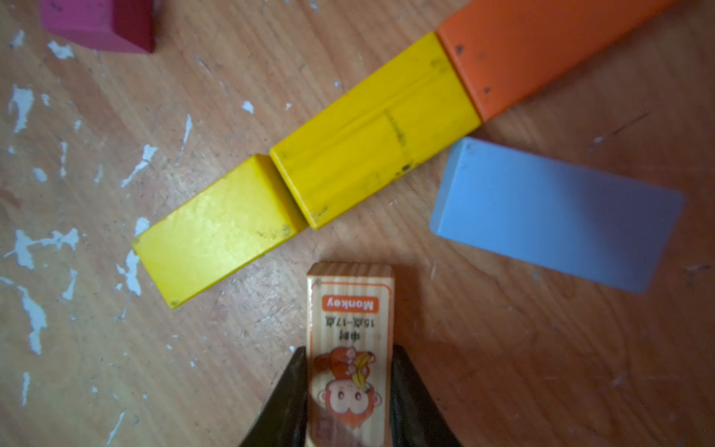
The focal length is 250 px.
If the light blue block seen at x=579, y=221 is tapped gently on its right side as the camera sees it, so it shifts a bit, are the yellow block seen at x=406, y=112 and the light blue block seen at x=579, y=221 closer together or further apart afterwards?
Answer:
closer together
Hauling the monkey block seen at x=351, y=291 over to the light blue block seen at x=579, y=221, which side of the monkey block seen at x=351, y=291 is the trailing side, right or left?
Answer:
left
If you spun the picture half a turn, which of the monkey block seen at x=351, y=291 or the light blue block seen at x=579, y=221 would sit higher in the frame?
Answer:
the monkey block
